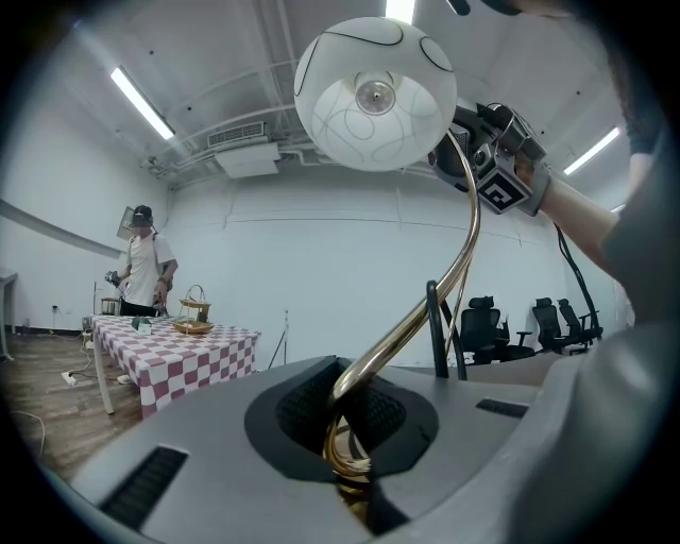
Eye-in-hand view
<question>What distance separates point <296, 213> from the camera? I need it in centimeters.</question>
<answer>Approx. 203.8 centimeters</answer>
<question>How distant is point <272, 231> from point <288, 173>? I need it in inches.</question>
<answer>Approx. 38.7 inches</answer>
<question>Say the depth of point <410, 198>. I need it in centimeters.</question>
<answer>Approx. 203.3 centimeters</answer>
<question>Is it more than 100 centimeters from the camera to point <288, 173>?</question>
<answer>Yes</answer>
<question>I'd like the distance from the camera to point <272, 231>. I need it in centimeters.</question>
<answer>Approx. 200.5 centimeters</answer>
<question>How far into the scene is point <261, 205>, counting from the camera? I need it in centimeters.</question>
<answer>Approx. 208.3 centimeters</answer>
